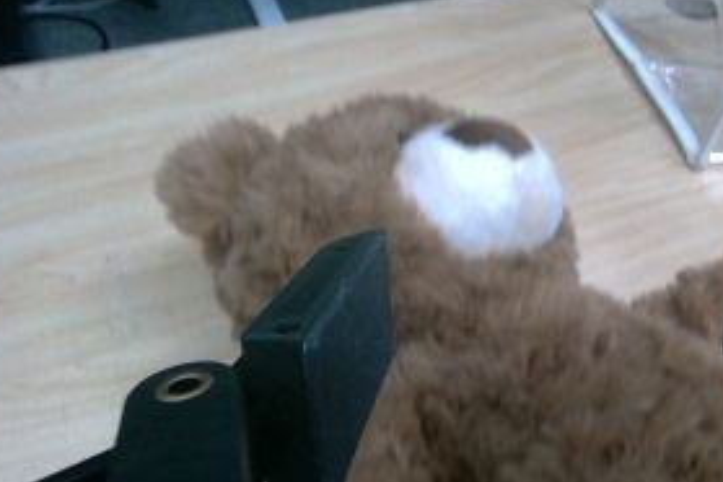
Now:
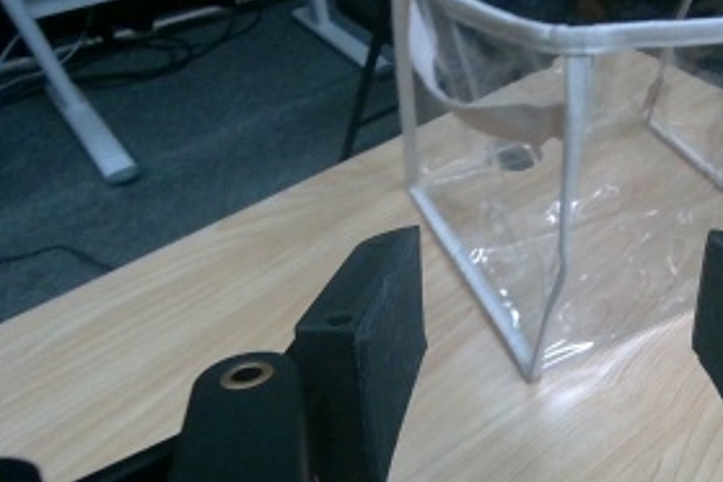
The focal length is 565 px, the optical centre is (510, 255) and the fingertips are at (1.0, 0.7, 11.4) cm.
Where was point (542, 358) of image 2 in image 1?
[708, 156]
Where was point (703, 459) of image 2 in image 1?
out of view
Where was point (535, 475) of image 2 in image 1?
[689, 235]
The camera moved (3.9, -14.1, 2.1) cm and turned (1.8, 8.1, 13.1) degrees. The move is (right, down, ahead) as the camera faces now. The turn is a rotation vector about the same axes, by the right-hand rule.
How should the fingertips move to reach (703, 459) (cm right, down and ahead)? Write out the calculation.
Match in image 1: out of view, so can't triangulate
Estimated depth ≈ 32.1 cm
Right of the camera = (x - centre x) × depth / focal length = (703 - 510) × 32.1 / 565 = 11.0 cm
Down from the camera = (y - centre y) × depth / focal length = (459 - 255) × 32.1 / 565 = 11.6 cm
From the fingertips = (right, down, depth) - fingertips = (11.0, 11.6, 32.1) - (1.0, 0.7, 11.4) = (10.0, 10.9, 20.7) cm
If I closed now, would that point be between the fingertips? no
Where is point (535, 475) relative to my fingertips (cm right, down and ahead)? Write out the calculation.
Match in image 1: (689, 235)
Lens distortion: small
With the camera's turn undone = (689, 235) rotated by (-1.8, -8.1, -13.1) degrees = (598, 223)
Parallax in y = 223 - 475 = -252 px
Pixels from centre = 223 - 255 = -32 px
Depth = (focal length × move down - pixels from centre × move ahead) / parallax = (565 × (-14.1) - (-32) × 2.1) / (-252) = (-7966.5 - (-67.2)) / (-252) = -7899.3 / (-252) = 31.3 cm
Right of the camera = (x - centre x) × depth / focal length = (535 - 510) × 31.3 / 565 = 1.4 cm
Down from the camera = (y - centre y) × depth / focal length = (475 - 255) × 31.3 / 565 = 12.2 cm
From the fingertips = (right, down, depth) - fingertips = (1.4, 12.2, 31.3) - (1.0, 0.7, 11.4) = (0.4, 11.5, 19.9) cm
If I closed now, would that point be between the fingertips? no
